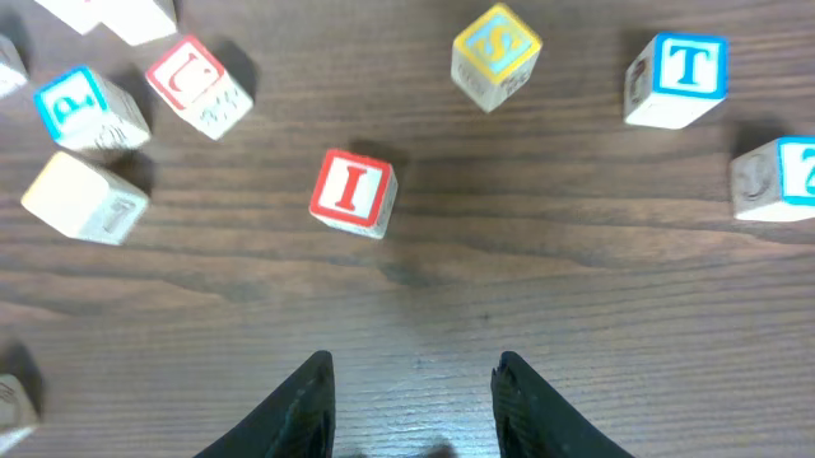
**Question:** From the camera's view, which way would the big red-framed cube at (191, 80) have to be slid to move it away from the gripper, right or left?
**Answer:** Left.

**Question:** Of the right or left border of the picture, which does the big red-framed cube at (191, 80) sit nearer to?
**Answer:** Left.

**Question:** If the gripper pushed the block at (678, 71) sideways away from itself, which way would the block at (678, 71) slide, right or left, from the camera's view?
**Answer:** Right.

